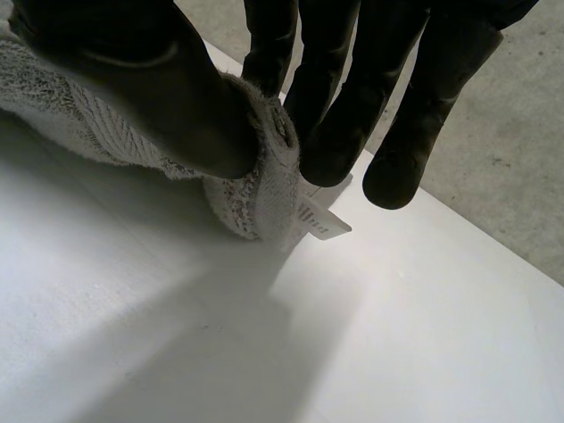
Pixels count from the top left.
Operator: What's the camera's distance to pixel (141, 313)?
A. 16 cm
B. 35 cm
Robot: A.
Operator: How far back from the lens is pixel (67, 410)?
A. 43 cm
B. 23 cm
C. 12 cm
D. 6 cm
Robot: C.
Operator: Report the depth value at pixel (502, 394).
A. 55 cm
B. 11 cm
C. 25 cm
Robot: C.
Operator: Let me check the distance from pixel (48, 315) to pixel (67, 410).
A. 2 cm
B. 4 cm
Robot: B.
Operator: For this image, determine the depth of pixel (335, 353).
A. 20 cm
B. 11 cm
Robot: A.
Operator: How far does pixel (286, 295) lie from the point of view of this shot?
A. 47 cm
B. 22 cm
C. 5 cm
D. 10 cm
Robot: B.
Operator: Distance, pixel (141, 313) to pixel (60, 380)?
A. 15 cm
B. 8 cm
C. 2 cm
D. 4 cm
Robot: D.
